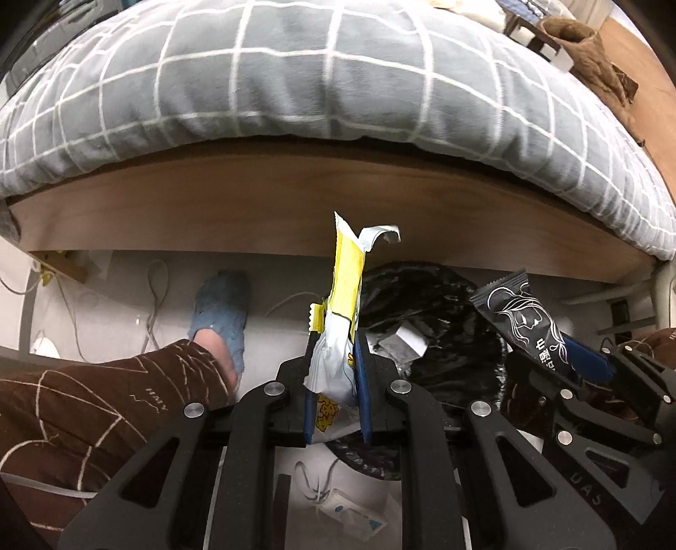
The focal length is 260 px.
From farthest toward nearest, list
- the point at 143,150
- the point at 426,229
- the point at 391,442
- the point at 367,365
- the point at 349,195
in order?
1. the point at 426,229
2. the point at 349,195
3. the point at 143,150
4. the point at 367,365
5. the point at 391,442

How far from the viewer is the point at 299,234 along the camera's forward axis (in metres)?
0.262

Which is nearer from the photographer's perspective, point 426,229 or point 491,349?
point 426,229

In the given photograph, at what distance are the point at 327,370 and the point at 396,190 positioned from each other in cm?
15.6

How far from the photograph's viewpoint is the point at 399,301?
376 mm

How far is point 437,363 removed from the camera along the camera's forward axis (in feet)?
1.393

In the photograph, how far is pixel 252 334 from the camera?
0.514 metres

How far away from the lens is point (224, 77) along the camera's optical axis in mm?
91

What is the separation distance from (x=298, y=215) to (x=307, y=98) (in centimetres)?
13.2

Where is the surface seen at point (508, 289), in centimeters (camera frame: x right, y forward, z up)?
(10.9, 13.8, -0.7)

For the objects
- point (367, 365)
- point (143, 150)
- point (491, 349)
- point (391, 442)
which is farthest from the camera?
point (491, 349)

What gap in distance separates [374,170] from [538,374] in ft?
0.545

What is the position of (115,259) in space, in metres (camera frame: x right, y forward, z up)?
(-0.610, 0.526, 0.050)

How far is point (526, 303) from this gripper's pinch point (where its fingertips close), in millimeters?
122

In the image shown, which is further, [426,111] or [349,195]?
[349,195]

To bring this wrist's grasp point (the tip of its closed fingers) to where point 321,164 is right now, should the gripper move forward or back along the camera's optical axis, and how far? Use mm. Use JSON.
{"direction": "forward", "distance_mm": 37}

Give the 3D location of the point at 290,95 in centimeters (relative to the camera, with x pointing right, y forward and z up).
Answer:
(-2.1, 10.1, 8.8)

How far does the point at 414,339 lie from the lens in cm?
46.0

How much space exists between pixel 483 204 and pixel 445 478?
21.9 centimetres

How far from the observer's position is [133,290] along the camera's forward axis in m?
0.508

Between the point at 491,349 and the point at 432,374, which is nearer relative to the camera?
the point at 491,349

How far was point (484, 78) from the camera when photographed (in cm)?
9.4

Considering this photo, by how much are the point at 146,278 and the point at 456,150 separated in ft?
2.207

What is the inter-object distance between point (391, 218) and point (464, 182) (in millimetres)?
77

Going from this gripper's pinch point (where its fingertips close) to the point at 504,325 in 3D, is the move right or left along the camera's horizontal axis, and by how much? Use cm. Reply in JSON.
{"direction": "right", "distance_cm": 9.6}

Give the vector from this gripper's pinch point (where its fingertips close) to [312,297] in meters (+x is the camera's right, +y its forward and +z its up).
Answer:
(-0.050, 0.421, -0.007)

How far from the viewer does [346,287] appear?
4.11 inches
